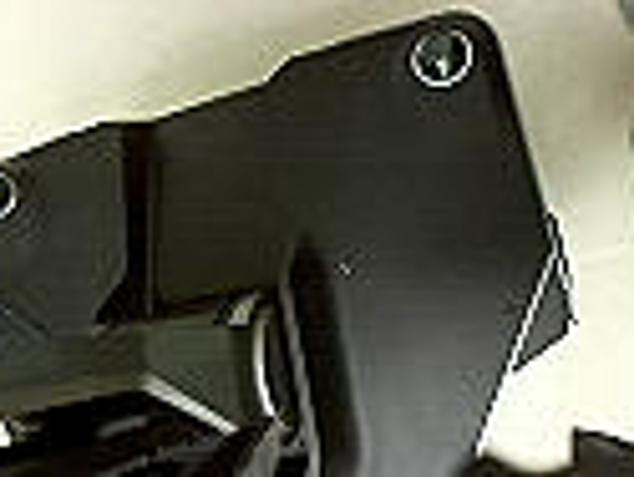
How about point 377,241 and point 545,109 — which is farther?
point 545,109

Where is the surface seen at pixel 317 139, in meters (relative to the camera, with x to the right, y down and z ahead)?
(0.001, -0.095, 0.442)

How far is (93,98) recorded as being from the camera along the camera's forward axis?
898 millimetres

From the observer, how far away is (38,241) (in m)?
0.561

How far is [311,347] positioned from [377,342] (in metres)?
0.058

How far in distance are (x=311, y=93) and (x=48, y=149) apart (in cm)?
34.3

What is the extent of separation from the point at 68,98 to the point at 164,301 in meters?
0.609

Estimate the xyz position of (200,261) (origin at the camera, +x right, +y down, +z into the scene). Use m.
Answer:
(-0.125, 0.025, 0.511)

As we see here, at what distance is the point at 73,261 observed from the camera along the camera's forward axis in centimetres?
53.5

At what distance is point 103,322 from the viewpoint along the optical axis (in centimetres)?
49.1

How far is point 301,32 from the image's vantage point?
2.542ft

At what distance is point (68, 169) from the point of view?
1.843 ft

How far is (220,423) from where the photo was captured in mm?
315

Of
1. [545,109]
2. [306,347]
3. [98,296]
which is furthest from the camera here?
[545,109]

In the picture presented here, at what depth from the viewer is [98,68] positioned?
89.8 centimetres

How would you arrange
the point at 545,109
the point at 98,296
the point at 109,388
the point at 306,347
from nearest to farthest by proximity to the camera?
the point at 109,388
the point at 306,347
the point at 98,296
the point at 545,109

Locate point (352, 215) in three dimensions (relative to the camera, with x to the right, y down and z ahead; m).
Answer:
(0.033, -0.021, 0.420)

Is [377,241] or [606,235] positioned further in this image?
[606,235]

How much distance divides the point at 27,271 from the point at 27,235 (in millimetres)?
42

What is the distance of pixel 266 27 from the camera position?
795 millimetres

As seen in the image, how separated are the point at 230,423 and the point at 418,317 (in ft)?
0.564

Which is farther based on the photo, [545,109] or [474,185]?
[545,109]

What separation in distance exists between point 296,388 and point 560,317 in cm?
24.3
